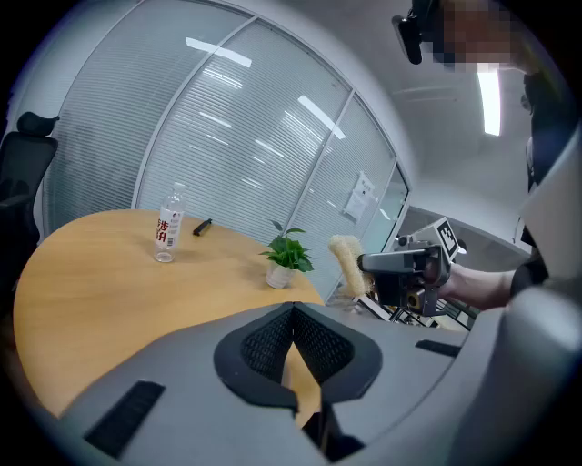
From the camera's point of view, is the spot at (380, 246) more than 100 inches away?
[A] No [B] Yes
[A]
is the black pen near (202, 226) closer than 10 inches to the camera
[A] No [B] Yes
[A]
Does the spot at (348, 208) sit beyond the 80 inches mark from the camera?
[A] No [B] Yes
[A]
Judging by depth only, is the spot at (202, 246) nearer to the viewer than the spot at (294, 177)?
[A] Yes [B] No
[A]
